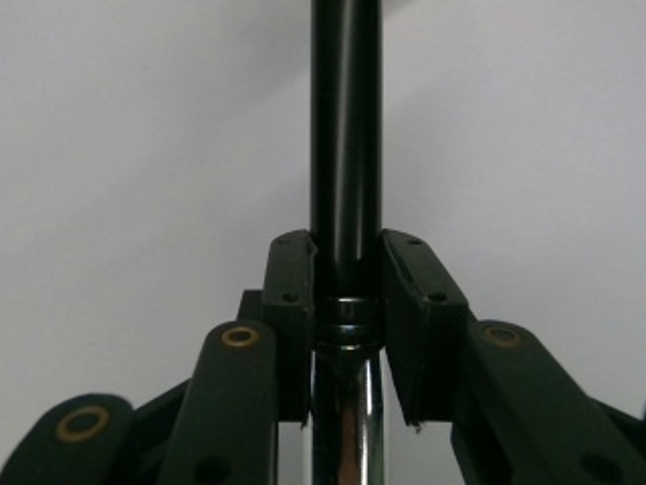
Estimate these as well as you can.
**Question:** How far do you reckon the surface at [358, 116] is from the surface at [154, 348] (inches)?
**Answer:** About 4.4 inches

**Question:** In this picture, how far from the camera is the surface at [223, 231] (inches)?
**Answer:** About 6.5 inches

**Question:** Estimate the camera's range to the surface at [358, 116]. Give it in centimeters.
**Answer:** About 9.6 centimeters

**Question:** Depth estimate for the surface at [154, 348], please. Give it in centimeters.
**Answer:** About 15.4 centimeters

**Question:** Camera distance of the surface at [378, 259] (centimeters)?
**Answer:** About 10.1 centimeters

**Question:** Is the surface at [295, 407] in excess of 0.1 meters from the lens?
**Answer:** No

